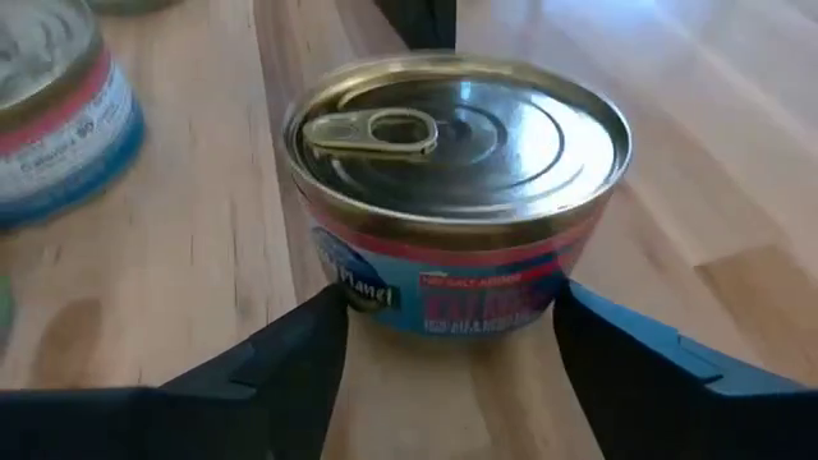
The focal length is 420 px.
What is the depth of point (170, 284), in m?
0.131
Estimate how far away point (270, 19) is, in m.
0.218
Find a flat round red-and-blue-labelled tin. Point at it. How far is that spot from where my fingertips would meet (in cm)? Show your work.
Where the fingertips would meet: at (457, 301), depth ≈ 10.9 cm
Flat round red-and-blue-labelled tin: at (456, 192), depth ≈ 9.1 cm
Forward = object depth - fingertip depth = 9.1 - 10.9 = -1.8 cm
Right of the fingertips ≈ -0.2 cm
Down from the fingertips ≈ -2.7 cm
Straight-line distance = sqrt(forward^2 + right^2 + down^2) = sqrt((-1.8)^2 + (-0.2)^2 + (-2.7)^2) = 3.3 cm
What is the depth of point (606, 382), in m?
0.081
